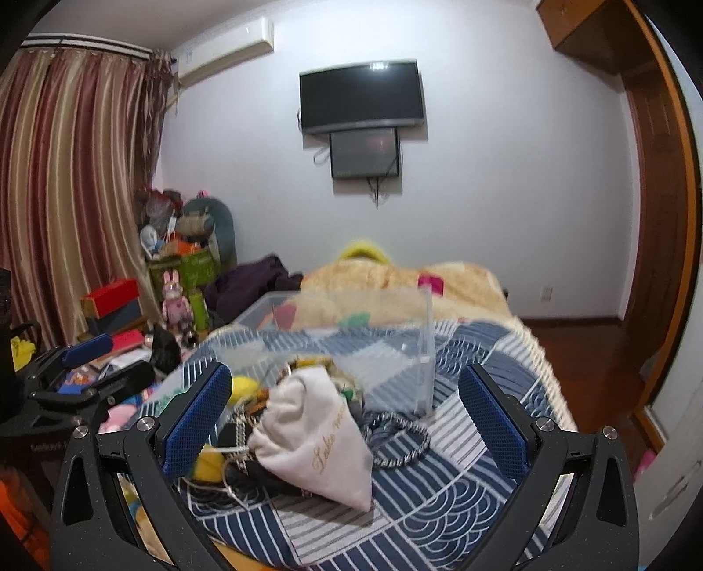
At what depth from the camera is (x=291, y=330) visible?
44.8 centimetres

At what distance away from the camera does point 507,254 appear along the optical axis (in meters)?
1.476

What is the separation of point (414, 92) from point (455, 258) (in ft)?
3.432

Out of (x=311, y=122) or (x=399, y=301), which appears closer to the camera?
(x=399, y=301)

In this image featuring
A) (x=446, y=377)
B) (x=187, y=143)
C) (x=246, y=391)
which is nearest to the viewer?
(x=246, y=391)

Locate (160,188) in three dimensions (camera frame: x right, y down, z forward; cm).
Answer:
(-155.5, -88.3, 180.7)

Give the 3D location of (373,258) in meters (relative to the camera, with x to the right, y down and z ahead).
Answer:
(0.187, -0.209, 1.662)

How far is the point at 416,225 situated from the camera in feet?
5.111

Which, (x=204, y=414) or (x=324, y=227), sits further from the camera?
(x=324, y=227)

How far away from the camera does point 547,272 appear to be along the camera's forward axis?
143.7 centimetres

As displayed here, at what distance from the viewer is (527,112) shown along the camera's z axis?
3.666ft

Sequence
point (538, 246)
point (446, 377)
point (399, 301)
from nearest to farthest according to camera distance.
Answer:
point (446, 377) < point (399, 301) < point (538, 246)

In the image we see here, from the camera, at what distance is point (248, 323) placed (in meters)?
0.371

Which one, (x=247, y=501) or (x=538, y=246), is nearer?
(x=247, y=501)

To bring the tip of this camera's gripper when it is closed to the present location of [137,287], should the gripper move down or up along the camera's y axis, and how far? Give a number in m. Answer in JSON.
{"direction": "up", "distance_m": 0.055}

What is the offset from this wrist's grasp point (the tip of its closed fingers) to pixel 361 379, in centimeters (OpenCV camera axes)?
(1.6, 4.7, 12.0)

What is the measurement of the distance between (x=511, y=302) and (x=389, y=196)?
3.490ft

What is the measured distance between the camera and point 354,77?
4.094 ft

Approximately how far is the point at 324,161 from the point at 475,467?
168.0cm

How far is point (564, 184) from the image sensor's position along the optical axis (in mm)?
1209

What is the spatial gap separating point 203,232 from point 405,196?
52.47 inches

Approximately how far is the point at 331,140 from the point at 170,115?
1548 millimetres

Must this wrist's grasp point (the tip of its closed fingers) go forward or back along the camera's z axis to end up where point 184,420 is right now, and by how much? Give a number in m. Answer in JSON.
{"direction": "back", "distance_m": 0.060}

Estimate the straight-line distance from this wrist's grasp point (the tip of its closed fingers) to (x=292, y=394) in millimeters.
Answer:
81

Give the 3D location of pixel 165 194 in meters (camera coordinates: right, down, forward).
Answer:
(-1.340, -0.737, 1.637)

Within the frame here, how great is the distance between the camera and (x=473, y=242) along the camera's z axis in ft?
4.949

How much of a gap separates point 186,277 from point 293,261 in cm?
72.2
